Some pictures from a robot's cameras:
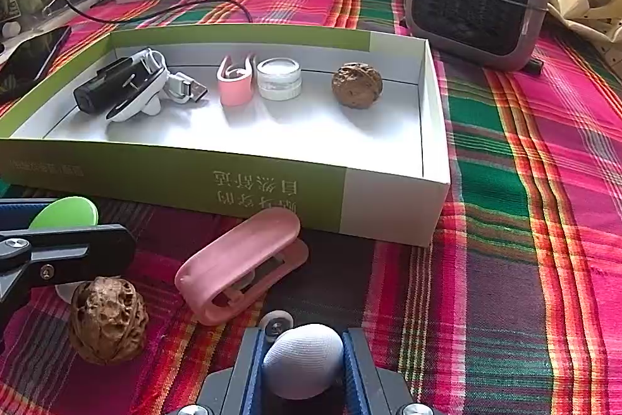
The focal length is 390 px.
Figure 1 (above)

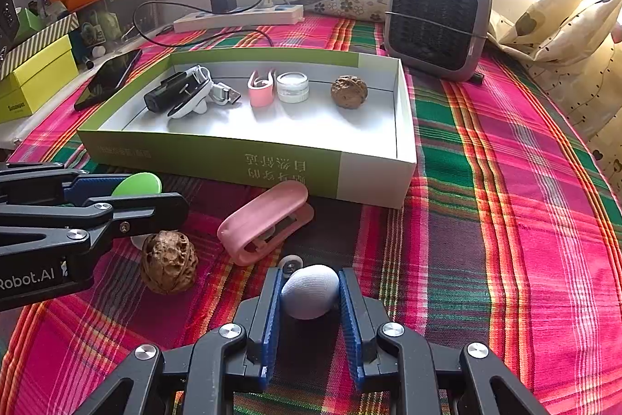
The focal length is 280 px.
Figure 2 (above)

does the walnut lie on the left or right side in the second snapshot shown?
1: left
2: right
1
